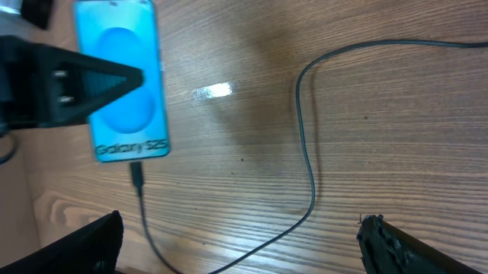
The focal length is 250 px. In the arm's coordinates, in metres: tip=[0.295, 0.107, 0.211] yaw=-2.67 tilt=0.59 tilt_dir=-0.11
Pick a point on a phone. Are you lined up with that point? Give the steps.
Phone: at (116, 23)
Going straight down, the gripper lands at: (335, 147)
Gap right in the picture ≈ -0.162 m
Gap up in the picture ≈ 0.118 m
Picture right, in the arm's axes = (cos(yaw), sin(yaw)) = (cos(-2.67), sin(-2.67)) = (-0.891, -0.454)
Picture up, in the arm's axes = (-sin(yaw), cos(yaw)) = (0.454, -0.891)
Move = gap right × picture right + gap up × picture up = -0.162 × (-0.891, -0.454) + 0.118 × (0.454, -0.891) = (0.198, -0.032) m
Goal = tip + move = (0.295, 0.107) + (0.198, -0.032) = (0.493, 0.075) m
Length of the move = √(0.198² + (-0.032)²) = 0.201 m
Lined up (within 0.02 m)? 0.201 ≥ 0.02, so no
